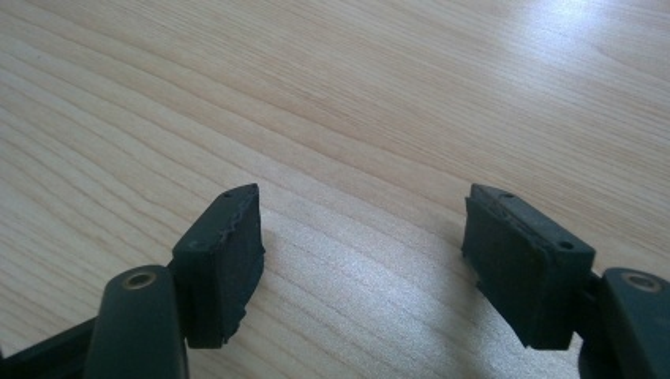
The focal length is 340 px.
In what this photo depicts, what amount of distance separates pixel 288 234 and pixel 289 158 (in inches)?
1.16

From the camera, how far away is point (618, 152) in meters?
0.124

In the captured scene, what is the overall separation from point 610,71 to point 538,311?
5.37 inches

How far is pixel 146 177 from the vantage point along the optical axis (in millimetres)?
121

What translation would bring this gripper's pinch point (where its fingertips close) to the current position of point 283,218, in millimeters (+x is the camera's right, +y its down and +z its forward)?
(-25, 3, 1)

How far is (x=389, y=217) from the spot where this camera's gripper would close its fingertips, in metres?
0.010

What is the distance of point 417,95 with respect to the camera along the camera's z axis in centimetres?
14.0

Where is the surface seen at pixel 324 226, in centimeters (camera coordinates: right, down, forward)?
(-0.3, 1.2, 11.1)

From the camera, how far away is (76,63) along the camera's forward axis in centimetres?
15.2

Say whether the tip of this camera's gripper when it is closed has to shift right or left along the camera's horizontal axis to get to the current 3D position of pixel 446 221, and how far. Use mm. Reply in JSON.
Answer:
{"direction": "right", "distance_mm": 28}

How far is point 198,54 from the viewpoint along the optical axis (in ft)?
0.504

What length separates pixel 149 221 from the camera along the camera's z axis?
11.3 cm

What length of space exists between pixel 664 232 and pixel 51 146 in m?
0.215

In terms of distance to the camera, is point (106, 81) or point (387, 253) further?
point (106, 81)

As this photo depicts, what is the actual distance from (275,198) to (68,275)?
0.067 m

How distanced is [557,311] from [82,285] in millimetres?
123

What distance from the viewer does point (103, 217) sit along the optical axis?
0.373 feet

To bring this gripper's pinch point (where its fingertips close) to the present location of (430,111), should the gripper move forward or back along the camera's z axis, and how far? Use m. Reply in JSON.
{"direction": "forward", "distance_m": 0.023}

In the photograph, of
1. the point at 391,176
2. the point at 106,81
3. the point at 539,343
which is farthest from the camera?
the point at 106,81

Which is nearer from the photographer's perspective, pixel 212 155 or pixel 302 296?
pixel 302 296

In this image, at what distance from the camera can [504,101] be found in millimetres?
137

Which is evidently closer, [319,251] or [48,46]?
[319,251]

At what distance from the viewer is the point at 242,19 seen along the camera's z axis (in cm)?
16.6

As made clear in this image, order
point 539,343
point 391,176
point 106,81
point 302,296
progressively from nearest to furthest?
point 539,343 < point 302,296 < point 391,176 < point 106,81

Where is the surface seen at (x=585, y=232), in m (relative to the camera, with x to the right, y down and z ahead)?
(0.081, 0.014, 0.109)

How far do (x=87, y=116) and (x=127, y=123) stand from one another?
0.018m

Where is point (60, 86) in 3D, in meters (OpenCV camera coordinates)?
(-0.116, -0.044, 0.145)
